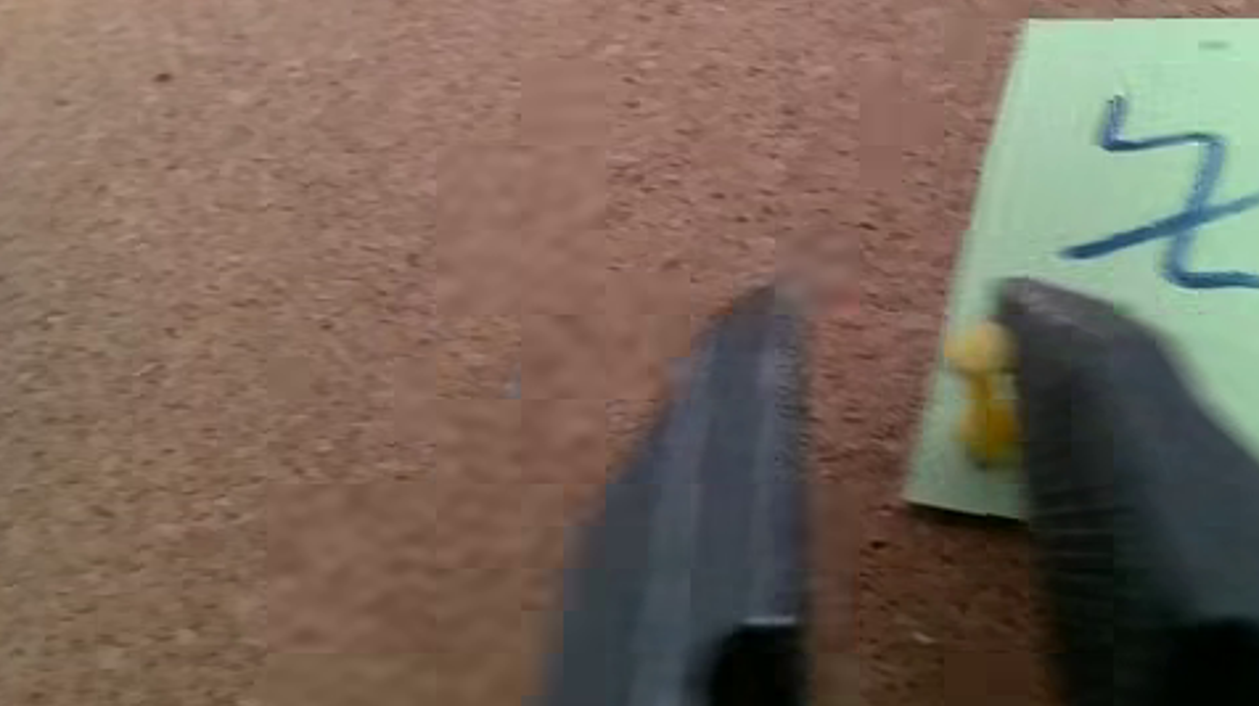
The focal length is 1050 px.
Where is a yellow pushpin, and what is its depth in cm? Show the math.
Location: (982, 353)
Edge pixels: (977, 327), (986, 466)
Size in the image = √((986 - 977)² + (466 - 327)²) = 139 px
Real size ≈ 1.4 cm
Distance from the camera = focal length × real size / size in the image = 1050 × 1.4 / 139 = 10.6 cm
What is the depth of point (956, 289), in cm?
12.1
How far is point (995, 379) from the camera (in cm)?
10.0
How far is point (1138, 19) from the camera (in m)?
0.144
